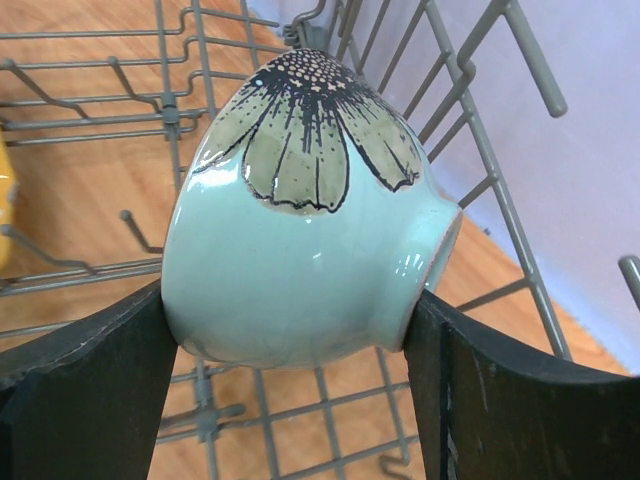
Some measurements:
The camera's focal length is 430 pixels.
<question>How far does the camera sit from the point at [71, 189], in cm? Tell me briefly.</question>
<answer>Its depth is about 28.4cm.</answer>
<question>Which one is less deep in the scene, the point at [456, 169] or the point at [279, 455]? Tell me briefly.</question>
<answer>The point at [279, 455].</answer>
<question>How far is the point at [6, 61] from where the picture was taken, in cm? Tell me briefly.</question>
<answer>Roughly 27.8cm from the viewpoint.</answer>
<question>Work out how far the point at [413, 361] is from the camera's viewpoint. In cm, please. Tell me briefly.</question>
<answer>About 12.9cm.</answer>
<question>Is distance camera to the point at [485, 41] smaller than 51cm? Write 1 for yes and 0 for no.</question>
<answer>1</answer>
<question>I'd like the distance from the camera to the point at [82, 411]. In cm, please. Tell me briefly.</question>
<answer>Close to 8.3cm.</answer>
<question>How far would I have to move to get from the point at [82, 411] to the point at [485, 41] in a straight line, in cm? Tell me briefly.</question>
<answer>Just about 26.6cm.</answer>
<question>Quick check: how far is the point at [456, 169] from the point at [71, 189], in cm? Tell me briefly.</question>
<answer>Roughly 27.7cm in a straight line.</answer>
